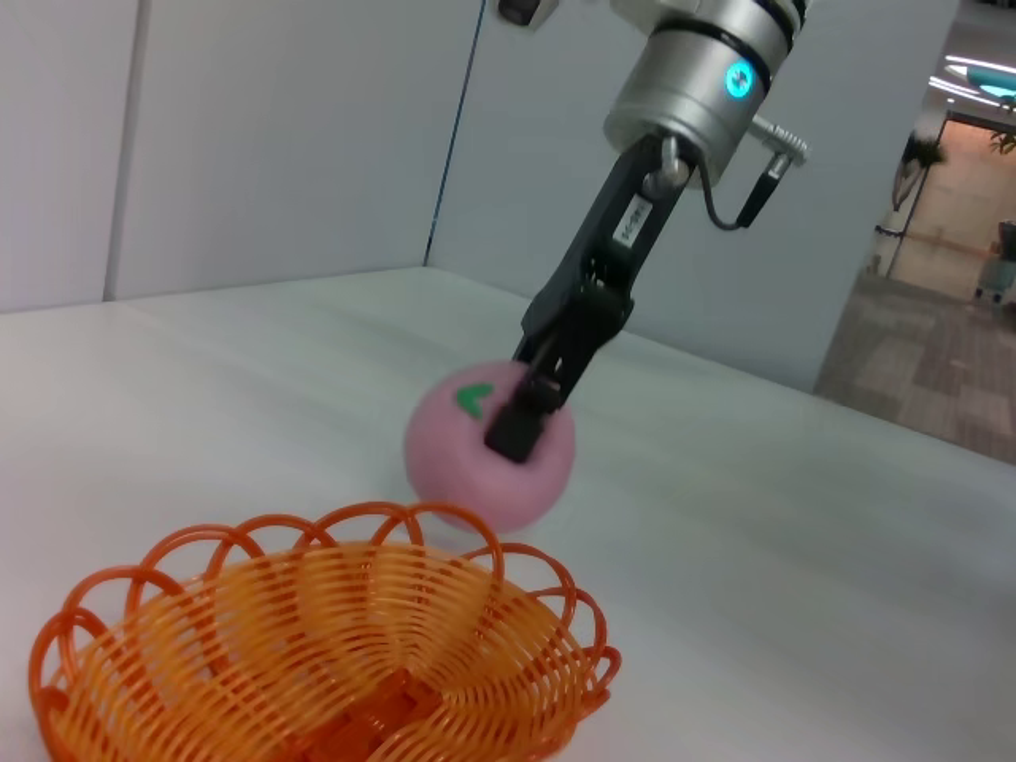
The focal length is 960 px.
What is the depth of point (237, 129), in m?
0.606
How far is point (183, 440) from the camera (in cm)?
42.2
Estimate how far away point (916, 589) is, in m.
0.454
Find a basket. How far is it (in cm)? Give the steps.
Pixel: (319, 651)
Edges: (40, 631), (607, 631)
Apparent size = 607 - 40 = 567 px
Real size ≈ 15.9 cm
Distance from the camera = focal length × real size / apparent size = 960 × 15.9 / 567 = 26.9 cm
